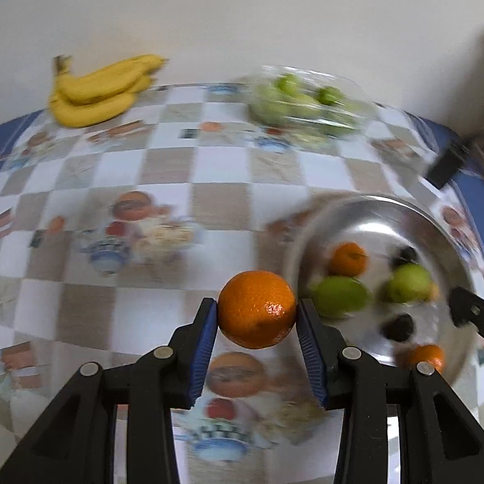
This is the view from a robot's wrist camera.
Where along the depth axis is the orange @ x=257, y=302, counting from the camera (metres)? Roughly 0.110m
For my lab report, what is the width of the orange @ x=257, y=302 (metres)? Roughly 0.037m
